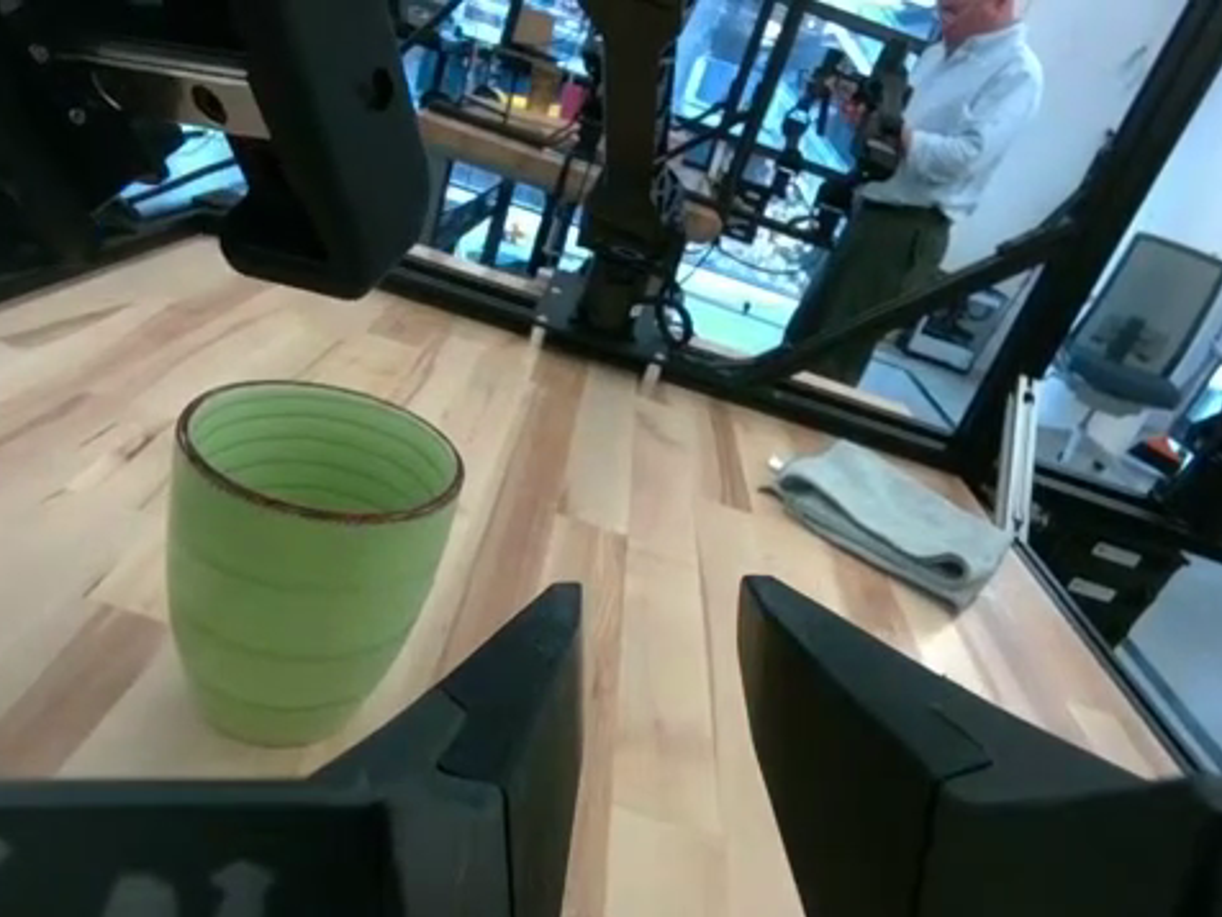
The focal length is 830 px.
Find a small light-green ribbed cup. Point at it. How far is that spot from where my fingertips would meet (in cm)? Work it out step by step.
Where the fingertips would meet: pixel (658, 615), depth ~ 11.0 cm
Small light-green ribbed cup: pixel (311, 592), depth ~ 23.9 cm
Forward = object depth - fingertip depth = 23.9 - 11.0 = 12.9 cm
Right of the fingertips ~ -8.8 cm
Down from the fingertips ~ 1.6 cm
Straight-line distance = sqrt(forward**2 + right**2 + down**2) = sqrt(12.9**2 + (-8.8)**2 + 1.6**2) = 15.7 cm
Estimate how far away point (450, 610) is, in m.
0.376
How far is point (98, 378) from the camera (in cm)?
44.9
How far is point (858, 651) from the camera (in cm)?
8.2
